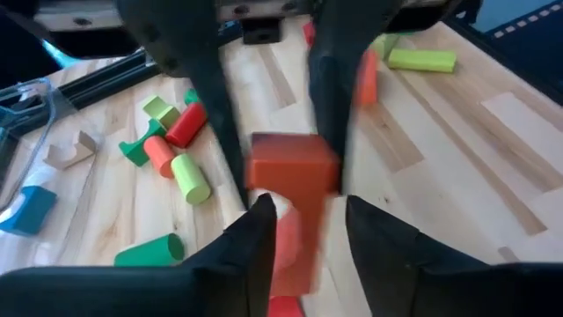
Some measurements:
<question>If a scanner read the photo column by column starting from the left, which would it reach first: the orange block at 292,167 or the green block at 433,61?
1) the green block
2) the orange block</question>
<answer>2</answer>
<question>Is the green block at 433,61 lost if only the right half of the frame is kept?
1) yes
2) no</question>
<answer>2</answer>
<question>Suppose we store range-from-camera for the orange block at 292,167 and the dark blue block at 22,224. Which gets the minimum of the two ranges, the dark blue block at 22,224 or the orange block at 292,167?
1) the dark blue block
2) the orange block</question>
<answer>2</answer>
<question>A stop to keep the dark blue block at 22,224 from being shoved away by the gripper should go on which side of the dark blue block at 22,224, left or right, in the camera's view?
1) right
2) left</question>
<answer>2</answer>
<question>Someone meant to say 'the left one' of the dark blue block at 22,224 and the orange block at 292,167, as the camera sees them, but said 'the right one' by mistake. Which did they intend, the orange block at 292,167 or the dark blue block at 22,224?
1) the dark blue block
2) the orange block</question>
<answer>1</answer>
